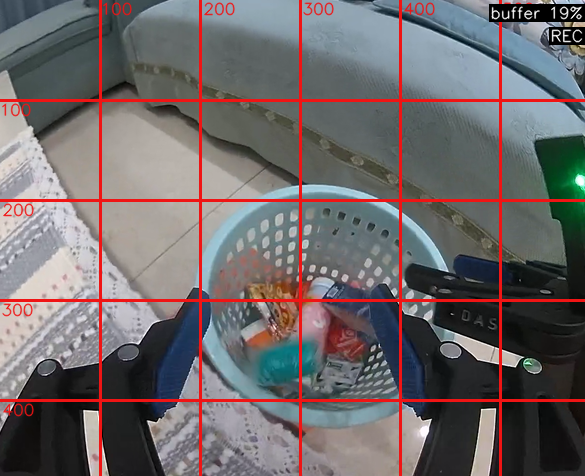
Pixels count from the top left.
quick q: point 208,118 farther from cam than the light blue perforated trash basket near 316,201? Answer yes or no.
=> yes
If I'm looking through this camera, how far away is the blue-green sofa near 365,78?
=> about 0.474 m
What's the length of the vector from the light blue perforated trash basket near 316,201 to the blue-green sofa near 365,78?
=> about 0.281 m
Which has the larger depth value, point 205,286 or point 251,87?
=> point 251,87
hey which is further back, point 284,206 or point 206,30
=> point 206,30
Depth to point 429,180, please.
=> about 0.537 m
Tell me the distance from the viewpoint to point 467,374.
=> about 0.065 m
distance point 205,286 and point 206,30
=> about 0.651 m
